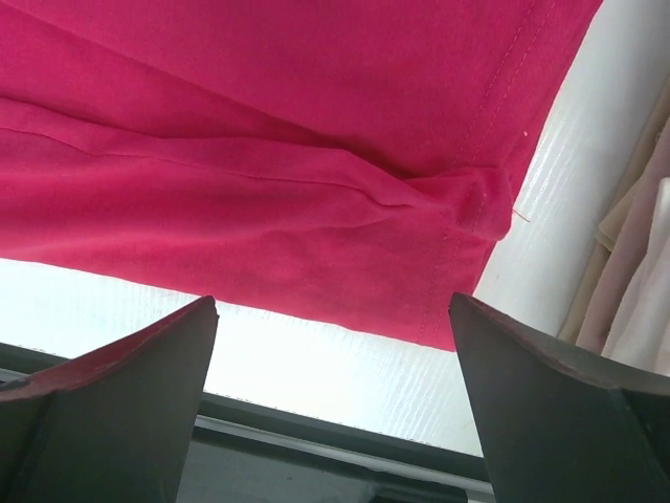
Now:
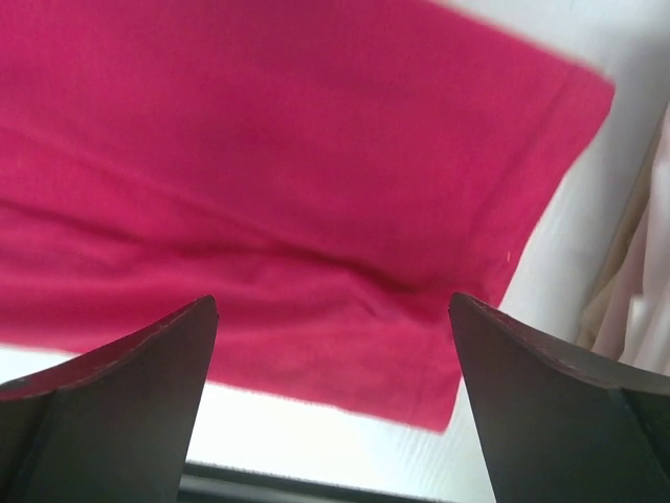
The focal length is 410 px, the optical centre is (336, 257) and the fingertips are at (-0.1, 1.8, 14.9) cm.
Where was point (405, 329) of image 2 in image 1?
[413, 225]
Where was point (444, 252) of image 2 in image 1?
[454, 128]
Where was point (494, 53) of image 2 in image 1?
out of view
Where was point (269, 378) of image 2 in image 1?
[261, 291]
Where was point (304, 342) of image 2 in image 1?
[299, 246]
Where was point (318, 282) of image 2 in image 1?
[314, 170]
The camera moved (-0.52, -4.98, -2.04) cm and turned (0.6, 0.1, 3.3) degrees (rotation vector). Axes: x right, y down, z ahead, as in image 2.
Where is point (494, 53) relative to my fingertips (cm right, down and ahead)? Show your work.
In image 1: out of view, so can't triangulate
Depth: about 16.8 cm
Right of the camera = (x - centre x) * depth / focal length = (494 - 336) * 16.8 / 410 = 6.5 cm
Down from the camera = (y - centre y) * depth / focal length = (53 - 257) * 16.8 / 410 = -8.4 cm
From the fingertips = (right, down, depth) - fingertips = (6.5, -8.4, 16.8) - (-0.1, 1.8, 14.9) = (6.6, -10.2, 1.9) cm
Is that point where the fingertips would close? no
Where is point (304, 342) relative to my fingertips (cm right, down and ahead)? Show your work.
In image 1: (299, 246)
Lens distortion: small
Corrected for the turn = (299, 246) rotated by (-0.6, -0.1, -3.3) degrees = (298, 252)
Parallax in y = 252 - 342 = -90 px
Pixels from centre = 252 - 257 = -5 px
Depth = (focal length * move down - pixels from centre * move ahead) / parallax = (410 * (-4.98) - (-5) * (-2.04)) / (-90) = (-2041.8 - 10.2) / (-90) = -2052 / (-90) = 22.8 cm
Right of the camera = (x - centre x) * depth / focal length = (304 - 336) * 22.8 / 410 = -1.8 cm
Down from the camera = (y - centre y) * depth / focal length = (342 - 257) * 22.8 / 410 = 4.7 cm
From the fingertips = (right, down, depth) - fingertips = (-1.8, 4.7, 22.8) - (-0.1, 1.8, 14.9) = (-1.7, 2.9, 7.9) cm
Is that point where the fingertips would close? no
